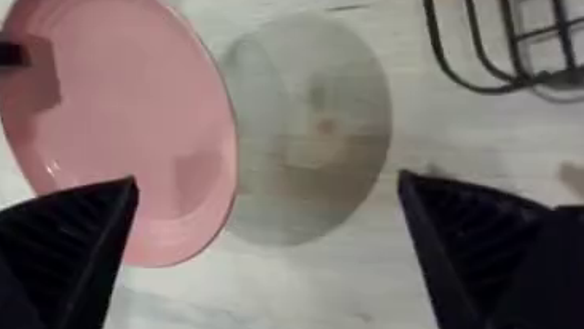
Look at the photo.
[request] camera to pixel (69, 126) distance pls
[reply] 35.1 cm
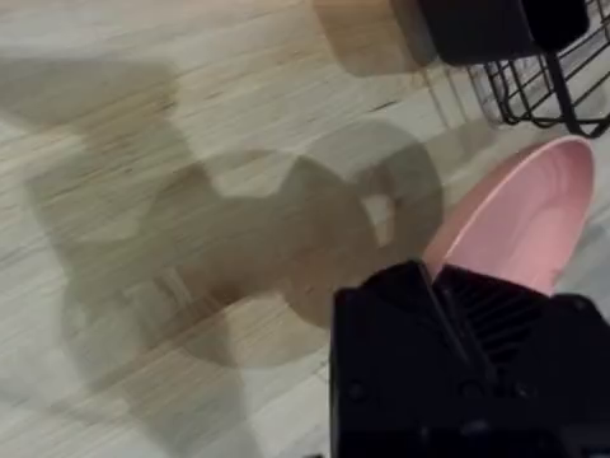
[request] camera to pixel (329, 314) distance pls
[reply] 39.0 cm
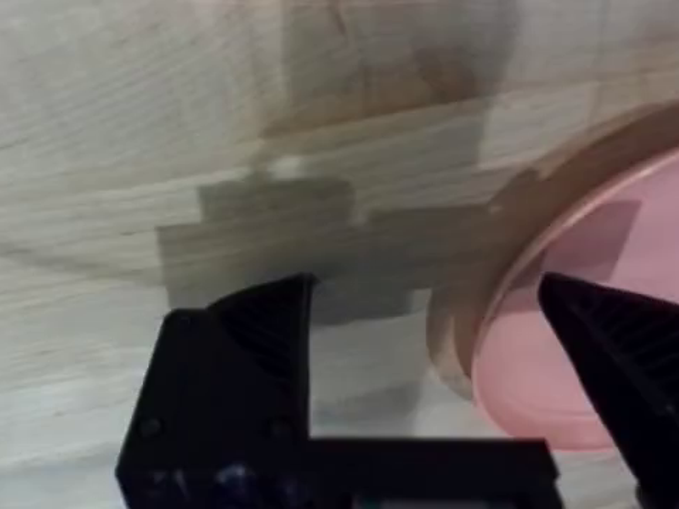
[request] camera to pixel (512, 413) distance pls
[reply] 24.3 cm
